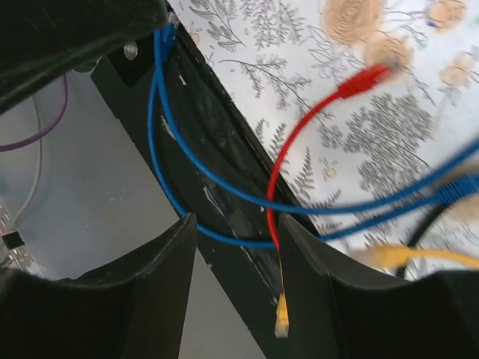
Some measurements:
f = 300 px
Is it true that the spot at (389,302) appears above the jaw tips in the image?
No.
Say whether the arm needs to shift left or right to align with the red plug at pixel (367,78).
Should be right.
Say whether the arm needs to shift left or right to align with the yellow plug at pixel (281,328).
Should be right.
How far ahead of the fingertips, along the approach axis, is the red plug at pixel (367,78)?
Approximately 11.0 cm.
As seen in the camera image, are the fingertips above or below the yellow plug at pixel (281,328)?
The fingertips appear above the yellow plug at pixel (281,328) in the camera image.
